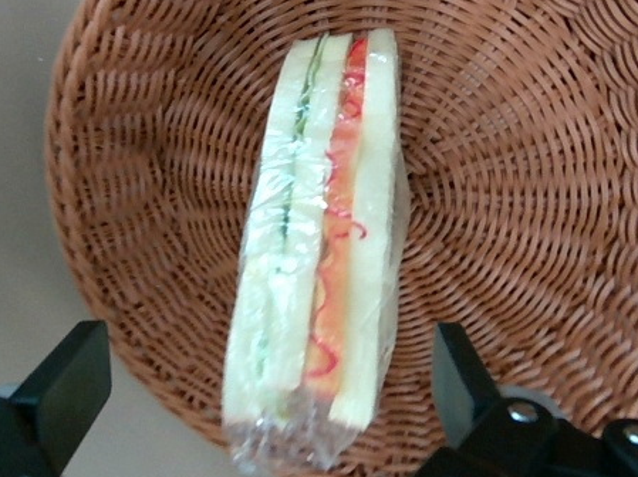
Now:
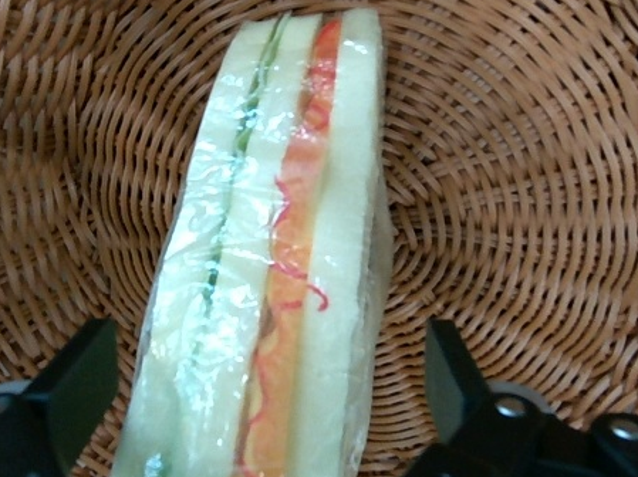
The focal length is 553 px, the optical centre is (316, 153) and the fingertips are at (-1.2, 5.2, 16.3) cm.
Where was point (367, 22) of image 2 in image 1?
[386, 38]
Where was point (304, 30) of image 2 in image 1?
[340, 46]
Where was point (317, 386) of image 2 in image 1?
[361, 286]
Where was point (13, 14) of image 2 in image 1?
[124, 42]
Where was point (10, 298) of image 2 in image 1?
[116, 258]
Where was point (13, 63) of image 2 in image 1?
[121, 77]
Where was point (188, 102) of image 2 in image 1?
[250, 103]
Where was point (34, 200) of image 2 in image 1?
[132, 182]
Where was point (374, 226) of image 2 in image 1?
[396, 183]
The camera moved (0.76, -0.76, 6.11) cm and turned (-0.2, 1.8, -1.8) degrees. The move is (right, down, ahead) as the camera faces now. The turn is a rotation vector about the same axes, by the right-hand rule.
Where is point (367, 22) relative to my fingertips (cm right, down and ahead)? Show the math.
Same point in image 1: (386, 38)
Lens distortion: small, but there's too little parallax to triangulate reliably
Estimated depth: about 16.2 cm
Right of the camera = (x - centre x) * depth / focal length = (367 - 316) * 16.2 / 553 = 1.5 cm
Down from the camera = (y - centre y) * depth / focal length = (22 - 153) * 16.2 / 553 = -3.8 cm
Offset = (right, down, depth) - fingertips = (1.5, -3.8, 16.2) - (-1.2, 5.2, 16.3) = (2.7, -9.0, -0.1) cm
Is that point where the fingertips would close? no
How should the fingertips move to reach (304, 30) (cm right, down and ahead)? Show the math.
Same point in image 1: (340, 46)
Lens distortion: small
Corrected for the turn = (340, 46) rotated by (0.2, -1.8, 1.8) degrees = (326, 45)
Shift in x = 326 - 304 = 22 px
Pixels from centre = 326 - 316 = 10 px
Depth = (focal length * move right - pixels from centre * move ahead) / shift = (553 * 0.76 - 10 * 6.11) / 22 = (420.28 - 61.1) / 22 = 359.18 / 22 = 16.3 cm
Right of the camera = (x - centre x) * depth / focal length = (304 - 316) * 16.3 / 553 = -0.4 cm
Down from the camera = (y - centre y) * depth / focal length = (30 - 153) * 16.3 / 553 = -3.6 cm
Offset = (right, down, depth) - fingertips = (-0.4, -3.6, 16.3) - (-1.2, 5.2, 16.3) = (0.8, -8.8, 0.0) cm
Is that point where the fingertips would close? no
